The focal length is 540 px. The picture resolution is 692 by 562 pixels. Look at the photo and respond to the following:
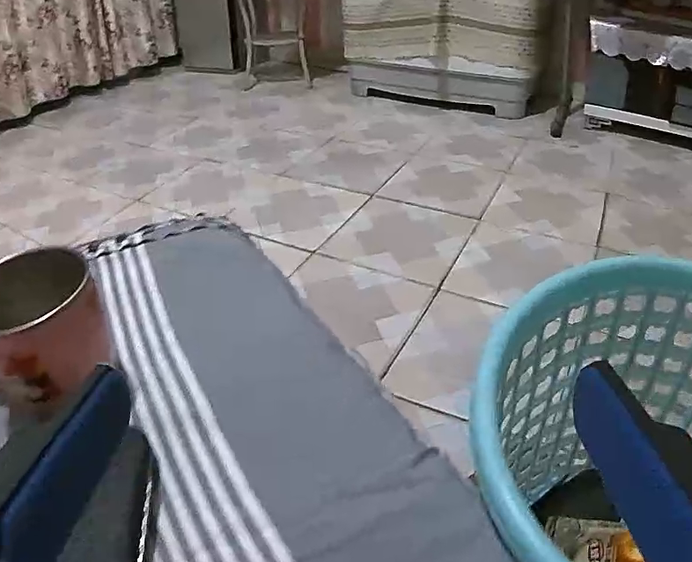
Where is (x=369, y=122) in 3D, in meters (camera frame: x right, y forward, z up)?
(0.084, 1.891, 0.567)

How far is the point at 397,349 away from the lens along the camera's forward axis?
984 millimetres

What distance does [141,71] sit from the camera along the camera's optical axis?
2.74 m

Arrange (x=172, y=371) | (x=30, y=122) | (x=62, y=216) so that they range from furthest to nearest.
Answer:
1. (x=30, y=122)
2. (x=62, y=216)
3. (x=172, y=371)

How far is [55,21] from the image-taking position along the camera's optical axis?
2097mm

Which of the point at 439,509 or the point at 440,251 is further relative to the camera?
the point at 440,251

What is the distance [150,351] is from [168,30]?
9.301 ft

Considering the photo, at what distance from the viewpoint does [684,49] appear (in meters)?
1.47

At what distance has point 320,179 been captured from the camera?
60.55 inches

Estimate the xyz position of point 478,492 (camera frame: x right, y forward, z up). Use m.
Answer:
(0.058, 0.224, -0.095)

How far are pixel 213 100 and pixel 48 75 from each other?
87.4 cm

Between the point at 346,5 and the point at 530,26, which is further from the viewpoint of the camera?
the point at 346,5

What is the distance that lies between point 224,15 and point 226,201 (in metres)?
1.45

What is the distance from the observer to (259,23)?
238.7cm

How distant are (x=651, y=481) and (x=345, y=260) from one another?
1.14 metres

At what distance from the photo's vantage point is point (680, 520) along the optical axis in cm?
6.7

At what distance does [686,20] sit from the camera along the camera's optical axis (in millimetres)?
1605

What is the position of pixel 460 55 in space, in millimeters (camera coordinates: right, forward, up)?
(415, 1820, 806)

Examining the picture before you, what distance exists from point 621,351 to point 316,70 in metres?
2.37

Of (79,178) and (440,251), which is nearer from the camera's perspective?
(440,251)

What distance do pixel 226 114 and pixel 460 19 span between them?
0.97 metres

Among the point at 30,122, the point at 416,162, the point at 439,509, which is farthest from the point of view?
the point at 30,122

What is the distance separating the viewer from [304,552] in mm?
204
